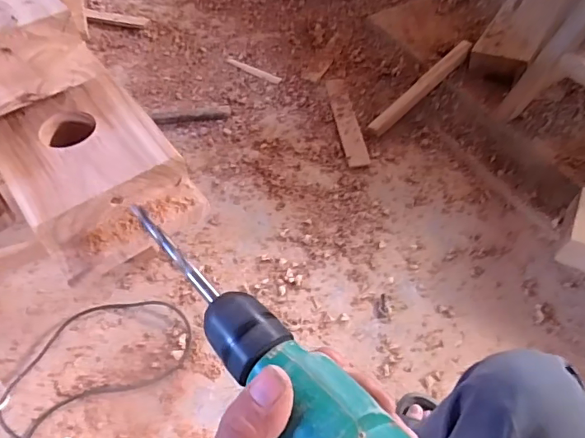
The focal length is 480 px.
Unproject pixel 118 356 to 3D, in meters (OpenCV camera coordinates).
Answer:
(-0.342, 0.269, 0.953)

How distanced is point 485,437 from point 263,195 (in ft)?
2.83

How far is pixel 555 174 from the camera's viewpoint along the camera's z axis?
3.697 ft

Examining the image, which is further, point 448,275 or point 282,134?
point 282,134

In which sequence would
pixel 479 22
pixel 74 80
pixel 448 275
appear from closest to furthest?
pixel 74 80
pixel 448 275
pixel 479 22

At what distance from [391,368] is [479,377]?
0.53 metres

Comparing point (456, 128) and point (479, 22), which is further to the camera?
point (479, 22)

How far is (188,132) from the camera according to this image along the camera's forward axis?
4.357 ft

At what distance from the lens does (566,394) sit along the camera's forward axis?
40.4 centimetres

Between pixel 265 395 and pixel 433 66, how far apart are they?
1289 mm

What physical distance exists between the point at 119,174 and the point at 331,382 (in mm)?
223

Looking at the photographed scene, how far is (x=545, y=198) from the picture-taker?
1134 millimetres

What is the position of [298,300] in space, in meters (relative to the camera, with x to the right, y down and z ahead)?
(0.013, 0.174, 1.039)

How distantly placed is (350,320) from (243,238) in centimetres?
31.2

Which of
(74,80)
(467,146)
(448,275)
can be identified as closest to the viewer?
(74,80)

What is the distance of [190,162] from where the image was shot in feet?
4.16

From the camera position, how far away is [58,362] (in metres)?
0.94

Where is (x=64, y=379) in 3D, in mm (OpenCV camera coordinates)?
(-435, 306, 926)

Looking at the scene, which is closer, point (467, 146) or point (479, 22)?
point (467, 146)

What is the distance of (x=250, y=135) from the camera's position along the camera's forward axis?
1.32m

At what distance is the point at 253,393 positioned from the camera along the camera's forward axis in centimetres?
23.1

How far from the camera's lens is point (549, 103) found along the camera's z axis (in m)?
1.24

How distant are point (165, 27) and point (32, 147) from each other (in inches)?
54.75
